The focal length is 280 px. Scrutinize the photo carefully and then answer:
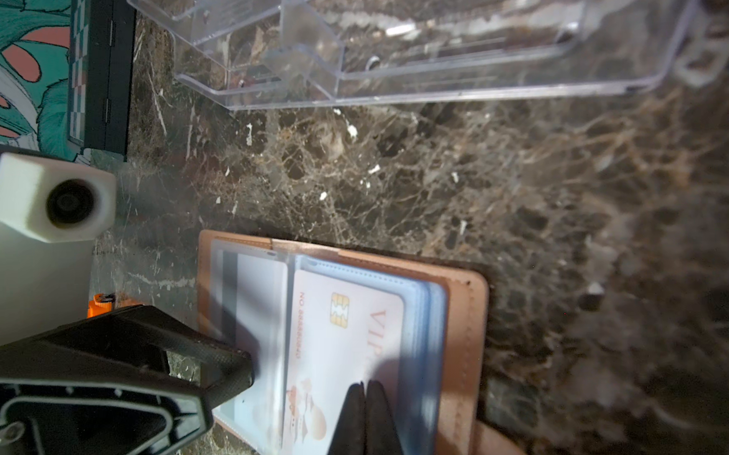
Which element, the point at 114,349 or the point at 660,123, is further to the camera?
the point at 114,349

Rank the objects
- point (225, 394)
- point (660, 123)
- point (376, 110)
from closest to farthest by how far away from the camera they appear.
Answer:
point (660, 123) → point (376, 110) → point (225, 394)

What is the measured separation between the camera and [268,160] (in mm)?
153

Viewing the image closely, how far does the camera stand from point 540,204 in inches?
2.97

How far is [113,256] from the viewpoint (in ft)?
1.210

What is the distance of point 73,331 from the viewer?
0.129m

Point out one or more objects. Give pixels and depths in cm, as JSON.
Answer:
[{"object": "counter", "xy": [398, 172], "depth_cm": 10.3}, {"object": "sleeved card", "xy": [342, 324], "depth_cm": 10.5}]

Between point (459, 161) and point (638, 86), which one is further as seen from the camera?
point (459, 161)

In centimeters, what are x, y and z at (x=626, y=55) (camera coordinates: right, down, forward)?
(6.0, -3.7, 6.6)

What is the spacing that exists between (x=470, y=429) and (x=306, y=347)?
0.217 feet

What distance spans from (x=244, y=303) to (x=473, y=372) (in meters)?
0.114

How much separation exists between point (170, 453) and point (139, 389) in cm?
2.5

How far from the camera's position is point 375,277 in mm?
98

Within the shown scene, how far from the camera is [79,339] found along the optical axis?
0.131m

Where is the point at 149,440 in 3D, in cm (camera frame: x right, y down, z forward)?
(-8.0, 7.4, 10.1)

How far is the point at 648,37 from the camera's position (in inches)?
2.51

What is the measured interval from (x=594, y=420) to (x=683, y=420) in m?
0.015

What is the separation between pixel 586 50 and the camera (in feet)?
0.231
